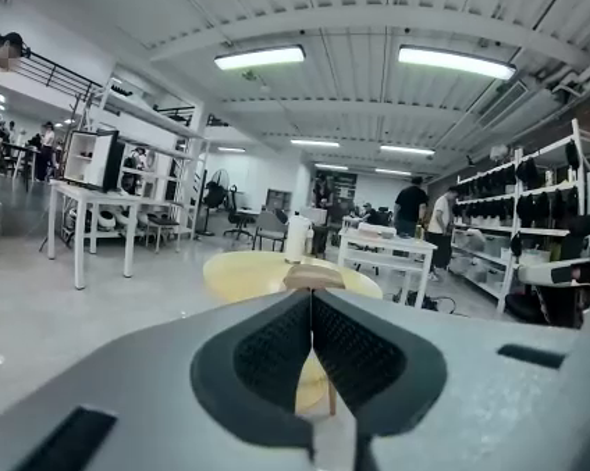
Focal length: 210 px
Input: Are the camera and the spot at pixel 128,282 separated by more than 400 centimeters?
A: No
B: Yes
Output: A: No
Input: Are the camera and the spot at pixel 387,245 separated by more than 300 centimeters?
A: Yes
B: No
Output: B: No
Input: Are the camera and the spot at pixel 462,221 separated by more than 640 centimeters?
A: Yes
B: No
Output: B: No
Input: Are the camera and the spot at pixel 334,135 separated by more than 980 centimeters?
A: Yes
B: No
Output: B: No
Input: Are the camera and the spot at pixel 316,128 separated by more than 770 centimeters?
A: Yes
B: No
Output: B: No
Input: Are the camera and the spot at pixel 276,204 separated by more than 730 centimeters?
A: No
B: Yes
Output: A: No
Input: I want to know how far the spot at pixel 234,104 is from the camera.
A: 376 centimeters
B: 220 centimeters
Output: A: 376 centimeters
